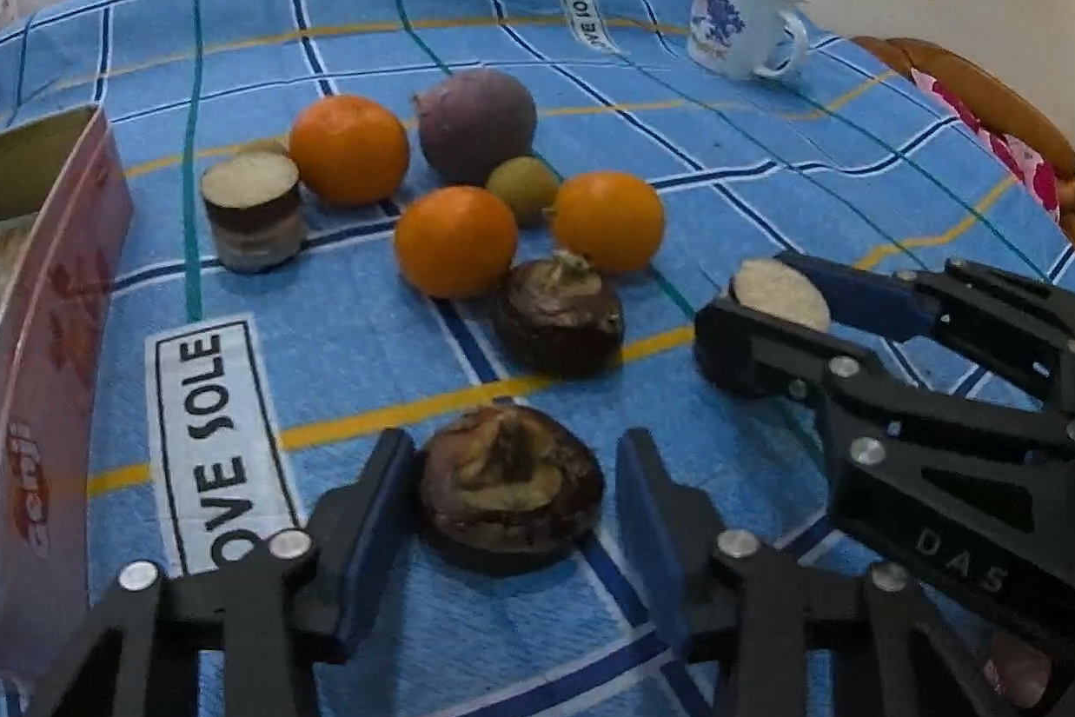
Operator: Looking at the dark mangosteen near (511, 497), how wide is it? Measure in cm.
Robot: 3.9 cm
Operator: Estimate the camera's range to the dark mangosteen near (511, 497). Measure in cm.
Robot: 10.2 cm
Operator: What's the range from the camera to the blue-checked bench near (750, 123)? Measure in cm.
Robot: 31.8 cm
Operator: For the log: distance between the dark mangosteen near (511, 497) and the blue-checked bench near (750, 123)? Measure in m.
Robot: 0.313 m
